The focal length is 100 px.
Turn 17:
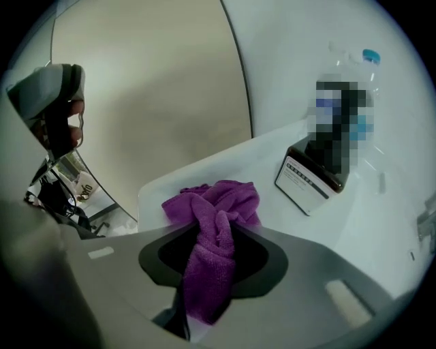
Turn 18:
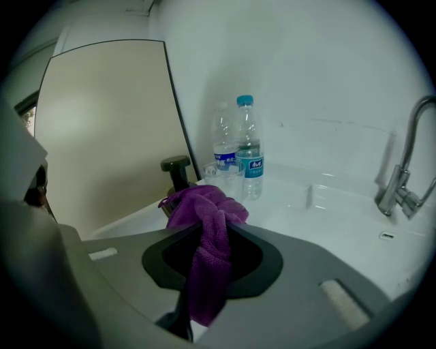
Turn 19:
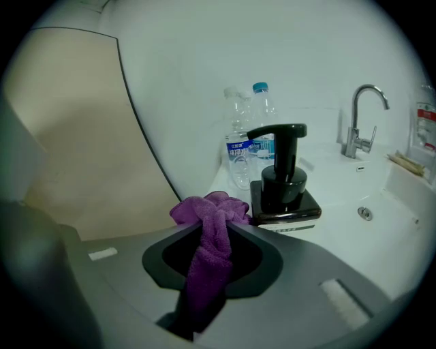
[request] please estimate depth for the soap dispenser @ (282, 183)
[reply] The camera is 8.2 centimetres from the soap dispenser @ (282, 183).
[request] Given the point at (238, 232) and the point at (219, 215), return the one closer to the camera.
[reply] Should be the point at (238, 232).
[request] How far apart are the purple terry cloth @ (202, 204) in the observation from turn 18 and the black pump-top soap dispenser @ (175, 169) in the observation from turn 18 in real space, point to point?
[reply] ~5.3 centimetres
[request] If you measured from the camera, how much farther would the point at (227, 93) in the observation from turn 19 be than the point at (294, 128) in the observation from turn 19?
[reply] It's 12.1 centimetres farther away.
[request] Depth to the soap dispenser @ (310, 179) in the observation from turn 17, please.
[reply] Roughly 8.4 centimetres from the viewpoint.
